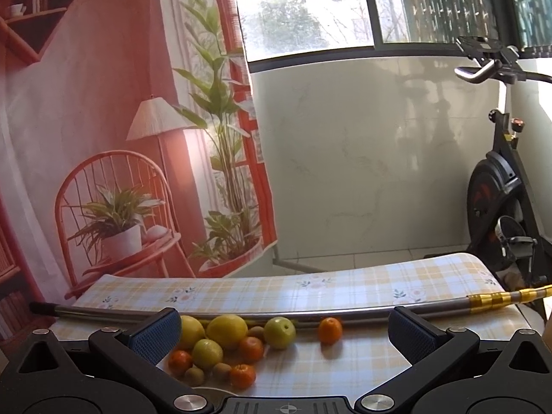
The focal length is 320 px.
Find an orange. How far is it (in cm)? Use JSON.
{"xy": [331, 326], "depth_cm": 43.6}
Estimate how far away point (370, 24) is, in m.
1.265
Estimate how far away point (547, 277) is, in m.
0.717
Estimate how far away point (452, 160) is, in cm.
137.6
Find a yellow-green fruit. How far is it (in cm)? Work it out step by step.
Position in the image: (226, 330)
Edge pixels: (212, 320), (242, 338)
Size in the image = √((242 - 212)² + (338 - 320)²) = 35 px
True size ≈ 5.2 cm
Distance = focal length × true size / size in the image = 320 × 5.2 / 35 = 47.5 cm
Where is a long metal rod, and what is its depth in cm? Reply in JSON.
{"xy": [485, 301], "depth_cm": 41.7}
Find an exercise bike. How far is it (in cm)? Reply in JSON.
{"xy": [504, 222], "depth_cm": 72.9}
